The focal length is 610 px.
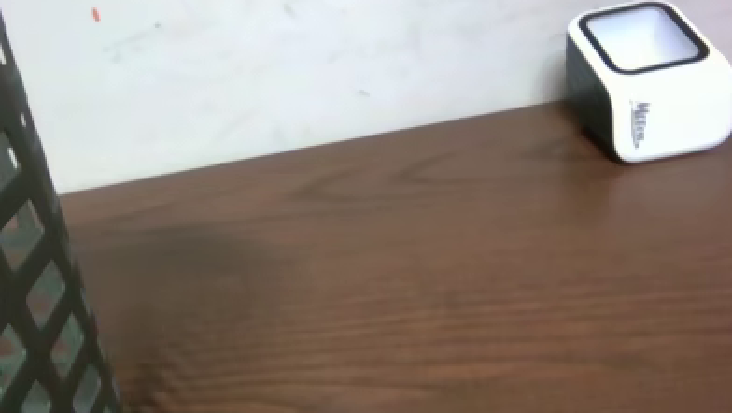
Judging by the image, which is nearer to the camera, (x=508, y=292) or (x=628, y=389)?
(x=628, y=389)

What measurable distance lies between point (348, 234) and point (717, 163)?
0.886 feet

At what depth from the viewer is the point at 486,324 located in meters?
0.355

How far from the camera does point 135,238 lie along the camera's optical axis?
19.93 inches

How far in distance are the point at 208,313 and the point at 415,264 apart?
144mm

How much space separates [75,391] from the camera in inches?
8.18

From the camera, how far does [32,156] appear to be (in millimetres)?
186

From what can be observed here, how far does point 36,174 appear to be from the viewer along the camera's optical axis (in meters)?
0.188

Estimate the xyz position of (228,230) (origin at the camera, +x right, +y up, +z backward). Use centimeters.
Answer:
(-11.4, -2.0, -49.2)

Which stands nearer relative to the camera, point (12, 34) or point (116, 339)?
point (116, 339)

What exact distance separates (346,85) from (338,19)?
0.202 feet

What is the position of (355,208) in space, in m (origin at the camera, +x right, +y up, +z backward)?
(-0.010, -0.002, -0.492)

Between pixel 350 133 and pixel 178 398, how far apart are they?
356 mm

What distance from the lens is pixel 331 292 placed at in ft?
1.314

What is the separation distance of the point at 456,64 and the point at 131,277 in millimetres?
357

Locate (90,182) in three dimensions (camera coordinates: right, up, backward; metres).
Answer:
(-0.297, 0.027, -0.625)

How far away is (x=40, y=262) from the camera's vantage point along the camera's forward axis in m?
0.186

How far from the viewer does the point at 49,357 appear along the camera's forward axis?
0.622 ft

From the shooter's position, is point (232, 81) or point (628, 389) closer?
point (628, 389)

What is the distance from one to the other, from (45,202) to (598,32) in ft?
1.488

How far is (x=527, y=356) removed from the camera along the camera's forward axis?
0.329m

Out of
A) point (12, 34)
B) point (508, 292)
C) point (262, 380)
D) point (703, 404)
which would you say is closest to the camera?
point (703, 404)

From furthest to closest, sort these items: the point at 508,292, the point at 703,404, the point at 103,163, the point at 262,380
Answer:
the point at 103,163, the point at 508,292, the point at 262,380, the point at 703,404
